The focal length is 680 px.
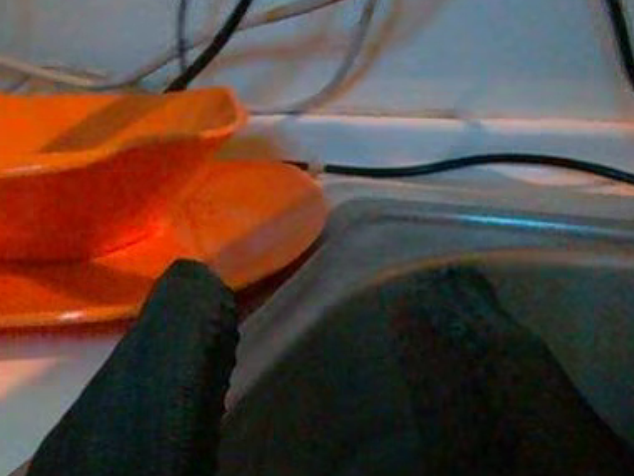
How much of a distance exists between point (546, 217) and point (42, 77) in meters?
0.381

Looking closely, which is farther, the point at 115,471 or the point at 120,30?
the point at 120,30

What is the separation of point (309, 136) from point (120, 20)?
162mm

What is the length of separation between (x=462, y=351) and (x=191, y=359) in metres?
0.032

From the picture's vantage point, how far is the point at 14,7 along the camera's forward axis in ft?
1.652

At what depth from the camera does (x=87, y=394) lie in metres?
0.073

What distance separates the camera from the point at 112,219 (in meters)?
0.292

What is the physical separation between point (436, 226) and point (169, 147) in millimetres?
131

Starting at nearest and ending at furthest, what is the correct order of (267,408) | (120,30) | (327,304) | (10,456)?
(10,456), (267,408), (327,304), (120,30)

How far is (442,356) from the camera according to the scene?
0.084 m

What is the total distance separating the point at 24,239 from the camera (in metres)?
0.286

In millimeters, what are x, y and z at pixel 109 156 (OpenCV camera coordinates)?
(-80, -32, 254)

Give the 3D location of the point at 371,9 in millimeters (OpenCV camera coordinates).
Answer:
(32, -137, 407)

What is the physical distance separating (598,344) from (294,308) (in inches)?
6.29

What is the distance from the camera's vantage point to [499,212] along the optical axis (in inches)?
13.10

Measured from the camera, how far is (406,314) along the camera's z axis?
0.319 ft

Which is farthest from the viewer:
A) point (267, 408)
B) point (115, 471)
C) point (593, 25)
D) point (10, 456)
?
point (593, 25)

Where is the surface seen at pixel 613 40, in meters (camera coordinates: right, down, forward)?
(0.158, -0.105, 0.370)

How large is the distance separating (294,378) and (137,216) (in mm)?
117

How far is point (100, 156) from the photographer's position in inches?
9.94

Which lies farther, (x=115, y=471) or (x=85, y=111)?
(x=85, y=111)

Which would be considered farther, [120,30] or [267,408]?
[120,30]

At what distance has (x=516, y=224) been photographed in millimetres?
327
